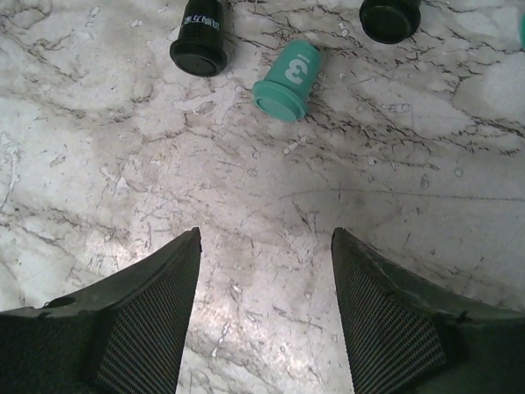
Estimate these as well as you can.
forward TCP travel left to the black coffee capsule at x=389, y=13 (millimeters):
126
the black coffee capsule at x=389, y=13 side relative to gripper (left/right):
right
